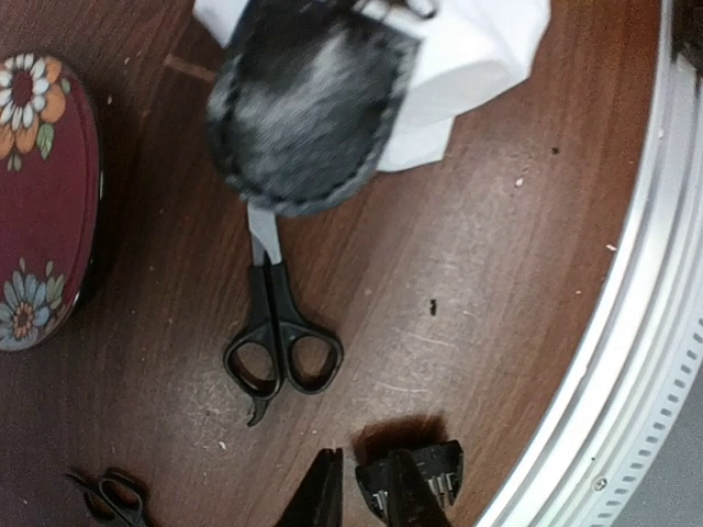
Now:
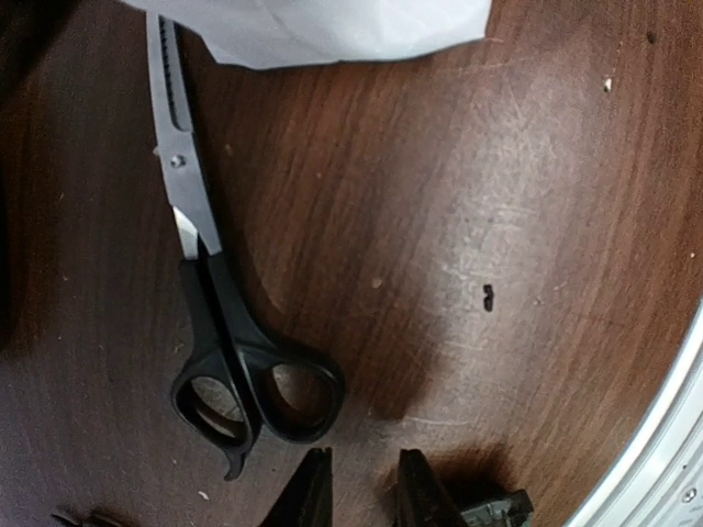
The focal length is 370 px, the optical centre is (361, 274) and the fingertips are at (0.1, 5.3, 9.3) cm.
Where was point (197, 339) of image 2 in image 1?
[253, 317]
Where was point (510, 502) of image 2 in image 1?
[447, 448]
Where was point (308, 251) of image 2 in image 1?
[330, 269]
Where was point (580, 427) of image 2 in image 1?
[498, 406]
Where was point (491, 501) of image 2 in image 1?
[434, 446]
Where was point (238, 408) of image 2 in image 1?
[271, 367]
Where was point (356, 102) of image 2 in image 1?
[366, 188]
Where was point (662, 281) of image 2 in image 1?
[554, 307]
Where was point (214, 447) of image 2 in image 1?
[246, 396]
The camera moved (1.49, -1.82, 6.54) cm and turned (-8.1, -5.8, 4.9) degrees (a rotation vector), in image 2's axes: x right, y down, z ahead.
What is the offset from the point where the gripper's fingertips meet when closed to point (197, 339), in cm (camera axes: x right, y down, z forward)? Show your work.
Match in image 1: (253, 317)
Lens distortion: large, but it mostly cancels out here
Without the rotation = (253, 317) rotated by (8.1, 5.8, -4.9) degrees = (295, 271)
Parallax in x = 295 - 197 = 98 px
Pixels from centre = 295 - 361 = -66 px
Depth = (focal length · move right - pixels from centre · move ahead) / parallax = (370 · 1.49 - (-66) · 6.54) / 98 = (551.3 - (-431.64)) / 98 = 982.94 / 98 = 10.0 cm
Right of the camera ≈ -4.8 cm
Down from the camera ≈ 1.9 cm
Offset = (right, down, depth) - fingertips = (-4.8, 1.9, 10.0) - (0.1, 5.3, 9.3) = (-4.9, -3.4, 0.7) cm
Between the fingers? no
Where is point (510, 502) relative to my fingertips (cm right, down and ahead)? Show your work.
Match in image 1: (447, 448)
Lens distortion: too large to triangulate
Depth ≈ 9.6 cm
Right of the camera ≈ 4.7 cm
Down from the camera ≈ 7.3 cm
Offset = (right, down, depth) - fingertips = (4.7, 7.3, 9.6) - (0.1, 5.3, 9.3) = (4.6, 2.0, 0.3) cm
Between the fingers? no
